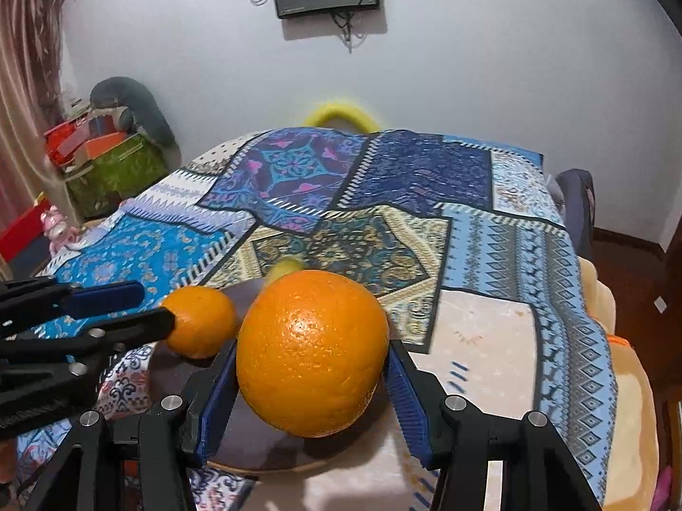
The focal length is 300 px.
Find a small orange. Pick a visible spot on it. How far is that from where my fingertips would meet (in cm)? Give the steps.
Where the fingertips would meet: at (312, 355), depth ≈ 12.9 cm
Small orange: at (312, 340), depth ≈ 9.3 cm
Forward = object depth - fingertip depth = 9.3 - 12.9 = -3.6 cm
Right of the fingertips ≈ 0.0 cm
Down from the fingertips ≈ -1.5 cm
Total distance = sqrt(forward^2 + right^2 + down^2) = sqrt((-3.6)^2 + 0.0^2 + (-1.5)^2) = 3.9 cm
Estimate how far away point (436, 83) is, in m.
0.885
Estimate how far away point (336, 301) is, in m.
0.102
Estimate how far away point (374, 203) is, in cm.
35.0
